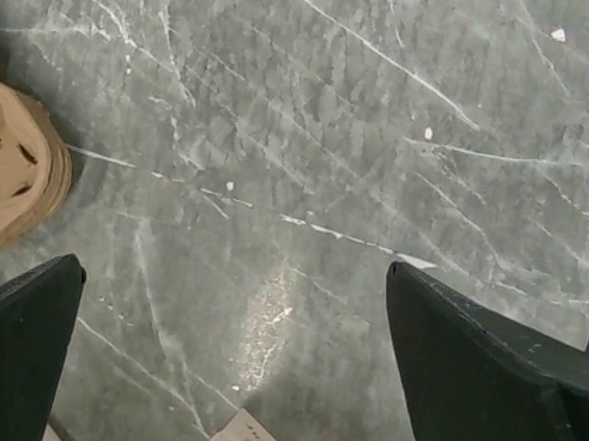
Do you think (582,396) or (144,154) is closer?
(582,396)

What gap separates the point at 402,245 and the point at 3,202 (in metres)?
0.27

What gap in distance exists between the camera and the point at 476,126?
1.245 feet

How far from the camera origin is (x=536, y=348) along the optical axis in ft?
0.30

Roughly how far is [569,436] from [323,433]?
0.33 metres

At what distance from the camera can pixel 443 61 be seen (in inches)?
15.15

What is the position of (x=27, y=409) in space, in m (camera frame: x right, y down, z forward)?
(-0.057, 0.040, 0.113)

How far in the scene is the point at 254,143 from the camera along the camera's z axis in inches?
15.65

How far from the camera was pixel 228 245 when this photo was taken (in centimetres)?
39.5

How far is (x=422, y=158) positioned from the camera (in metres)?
0.38

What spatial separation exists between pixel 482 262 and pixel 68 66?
34.0cm

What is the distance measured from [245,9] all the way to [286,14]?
0.03m

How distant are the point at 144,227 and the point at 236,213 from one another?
70mm

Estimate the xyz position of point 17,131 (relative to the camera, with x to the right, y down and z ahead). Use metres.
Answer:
(-0.185, -0.059, 0.353)

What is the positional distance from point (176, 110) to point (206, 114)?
0.92 inches

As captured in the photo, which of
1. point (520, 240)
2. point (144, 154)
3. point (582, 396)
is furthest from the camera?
point (144, 154)

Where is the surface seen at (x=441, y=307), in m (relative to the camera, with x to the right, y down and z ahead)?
(0.029, 0.017, 0.111)

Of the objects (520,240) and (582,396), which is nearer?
(582,396)

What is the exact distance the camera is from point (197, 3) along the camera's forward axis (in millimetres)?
409

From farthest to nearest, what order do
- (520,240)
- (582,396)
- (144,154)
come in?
(144,154) > (520,240) > (582,396)

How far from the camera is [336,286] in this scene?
38.4 centimetres

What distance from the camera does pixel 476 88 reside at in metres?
0.38

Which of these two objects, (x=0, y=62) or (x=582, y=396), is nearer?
(x=582, y=396)
